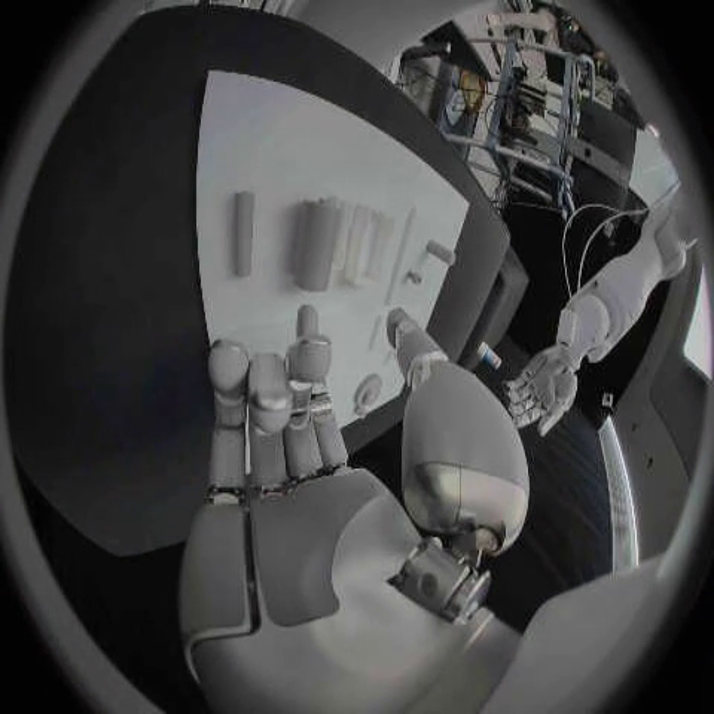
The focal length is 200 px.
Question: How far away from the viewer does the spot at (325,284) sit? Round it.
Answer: about 16 centimetres

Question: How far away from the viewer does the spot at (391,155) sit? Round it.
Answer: about 16 centimetres

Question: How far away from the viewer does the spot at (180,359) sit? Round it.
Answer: about 14 centimetres

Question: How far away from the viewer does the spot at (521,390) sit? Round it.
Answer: about 32 centimetres

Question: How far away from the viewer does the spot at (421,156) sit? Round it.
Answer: about 18 centimetres

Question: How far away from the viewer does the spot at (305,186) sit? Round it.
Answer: about 14 centimetres

